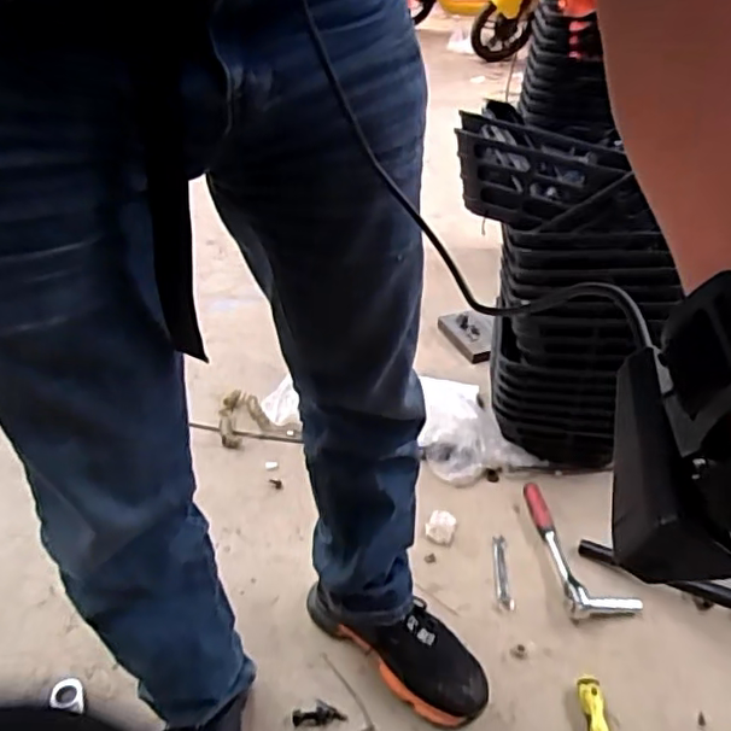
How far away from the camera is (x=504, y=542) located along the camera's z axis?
1.08m

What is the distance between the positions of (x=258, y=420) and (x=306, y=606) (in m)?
0.41

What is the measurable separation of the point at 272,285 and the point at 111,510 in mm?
232

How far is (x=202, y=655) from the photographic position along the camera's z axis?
65.5cm

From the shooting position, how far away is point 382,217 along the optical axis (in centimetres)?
54.4

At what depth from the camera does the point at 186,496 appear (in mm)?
573

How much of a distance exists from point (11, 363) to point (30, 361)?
12 millimetres

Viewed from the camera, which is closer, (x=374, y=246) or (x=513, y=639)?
(x=374, y=246)

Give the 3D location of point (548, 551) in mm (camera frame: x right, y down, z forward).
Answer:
(282, 288, 1069)

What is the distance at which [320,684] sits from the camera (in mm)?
888

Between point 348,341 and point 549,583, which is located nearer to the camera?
point 348,341

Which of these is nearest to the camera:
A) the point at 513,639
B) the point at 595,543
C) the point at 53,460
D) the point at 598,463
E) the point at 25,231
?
the point at 25,231

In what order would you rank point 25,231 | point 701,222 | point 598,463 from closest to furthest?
point 701,222 < point 25,231 < point 598,463

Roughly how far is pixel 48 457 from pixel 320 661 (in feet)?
1.86

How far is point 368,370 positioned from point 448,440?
0.60 m

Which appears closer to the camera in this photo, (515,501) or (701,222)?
(701,222)

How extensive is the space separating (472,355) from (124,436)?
3.477ft

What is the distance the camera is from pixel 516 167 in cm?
107.3

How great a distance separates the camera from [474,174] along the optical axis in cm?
101.9

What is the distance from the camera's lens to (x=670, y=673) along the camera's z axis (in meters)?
0.92

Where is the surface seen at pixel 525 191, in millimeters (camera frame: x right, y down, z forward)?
(233, -254, 1006)

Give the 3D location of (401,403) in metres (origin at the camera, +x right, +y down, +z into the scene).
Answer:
(0.034, 0.037, 0.667)

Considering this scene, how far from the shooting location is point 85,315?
43.8 cm
